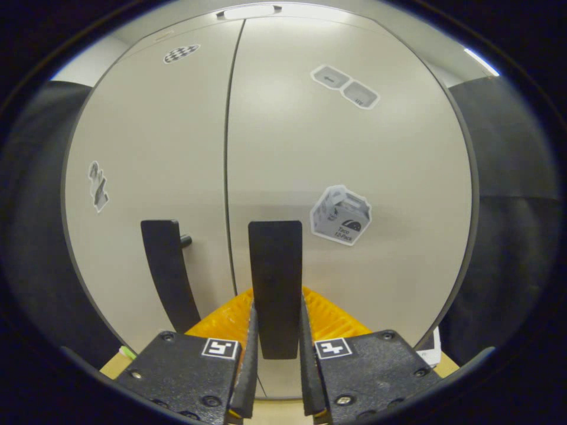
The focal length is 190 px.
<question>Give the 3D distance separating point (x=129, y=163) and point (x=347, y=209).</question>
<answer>19.7cm</answer>
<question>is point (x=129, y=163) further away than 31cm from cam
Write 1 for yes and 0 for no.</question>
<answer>0</answer>
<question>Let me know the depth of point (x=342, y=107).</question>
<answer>13.0cm</answer>
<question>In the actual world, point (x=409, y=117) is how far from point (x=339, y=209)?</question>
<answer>12.8cm</answer>
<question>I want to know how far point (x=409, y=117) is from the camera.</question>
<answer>12.9cm</answer>
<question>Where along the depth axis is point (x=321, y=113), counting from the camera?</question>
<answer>13.1cm</answer>
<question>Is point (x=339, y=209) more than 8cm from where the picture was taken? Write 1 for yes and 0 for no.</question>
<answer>1</answer>
